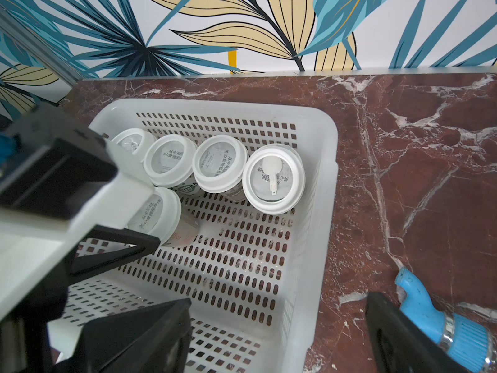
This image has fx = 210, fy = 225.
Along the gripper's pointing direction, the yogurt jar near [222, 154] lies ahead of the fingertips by 19.3 centimetres.
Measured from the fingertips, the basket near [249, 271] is 19.1 centimetres away.
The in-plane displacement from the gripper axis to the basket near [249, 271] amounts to 4.0 centimetres left and 13.0 centimetres down.
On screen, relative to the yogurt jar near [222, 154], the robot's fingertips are lower.
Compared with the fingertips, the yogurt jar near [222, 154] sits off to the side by 7.4 centimetres left.
